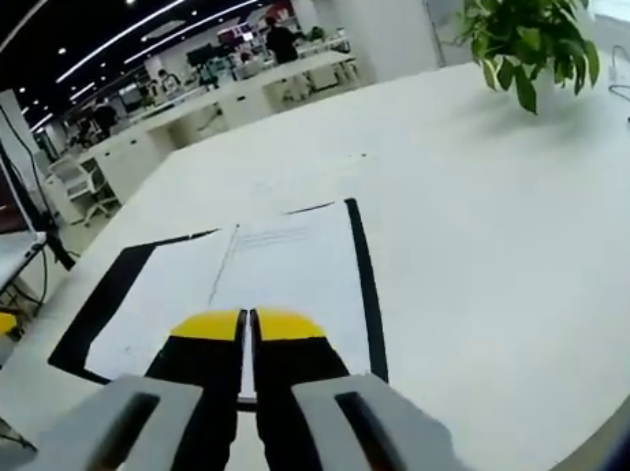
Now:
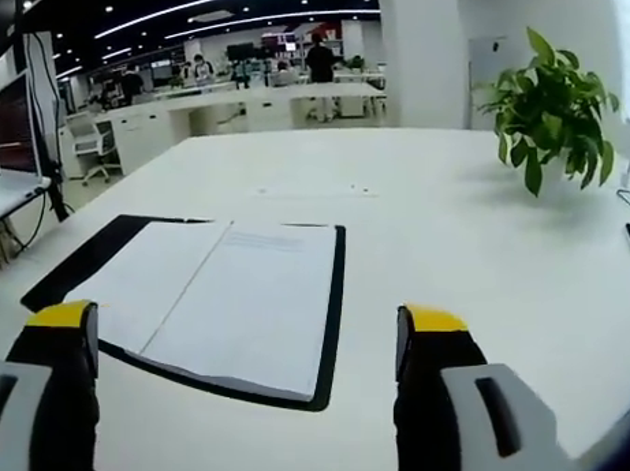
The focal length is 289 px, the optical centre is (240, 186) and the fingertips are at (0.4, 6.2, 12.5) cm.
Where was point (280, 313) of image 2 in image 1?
[314, 306]
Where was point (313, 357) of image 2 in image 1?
[361, 342]
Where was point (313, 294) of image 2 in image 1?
[342, 274]
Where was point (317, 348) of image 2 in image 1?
[363, 332]
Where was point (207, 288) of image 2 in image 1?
[231, 301]
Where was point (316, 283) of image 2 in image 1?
[342, 262]
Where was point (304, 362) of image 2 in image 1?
[353, 351]
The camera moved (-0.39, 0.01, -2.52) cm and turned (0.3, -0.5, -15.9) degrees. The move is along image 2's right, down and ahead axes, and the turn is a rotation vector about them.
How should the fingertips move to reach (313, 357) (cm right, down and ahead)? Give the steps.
Match in image 1: (361, 342)
Lens distortion: too large to triangulate
Estimated depth ~ 24.1 cm
Right of the camera ~ 7.1 cm
Down from the camera ~ 16.7 cm
From the fingertips = (right, down, depth) - fingertips = (7.1, 16.7, 24.1) - (0.4, 6.2, 12.5) = (6.7, 10.5, 11.6) cm
Is that point where the fingertips would close? no
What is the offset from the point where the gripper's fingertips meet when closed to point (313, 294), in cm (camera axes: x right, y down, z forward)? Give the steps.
Match in image 1: (342, 274)
Lens distortion: small
With the camera's turn undone = (342, 274) rotated by (-0.3, 0.5, 15.9) degrees = (317, 301)
Parallax in y = 301 - 294 = 7 px, too small to triangulate
Estimated depth ~ 32.3 cm
Right of the camera ~ 8.7 cm
Down from the camera ~ 13.0 cm
From the fingertips = (right, down, depth) - fingertips = (8.7, 13.0, 32.3) - (0.4, 6.2, 12.5) = (8.3, 6.8, 19.8) cm
Is that point where the fingertips would close? no
